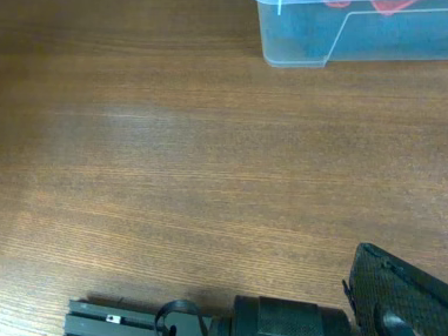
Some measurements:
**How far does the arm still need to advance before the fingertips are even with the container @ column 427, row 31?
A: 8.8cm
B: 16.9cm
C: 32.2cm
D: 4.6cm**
C

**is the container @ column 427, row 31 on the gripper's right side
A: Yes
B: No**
A

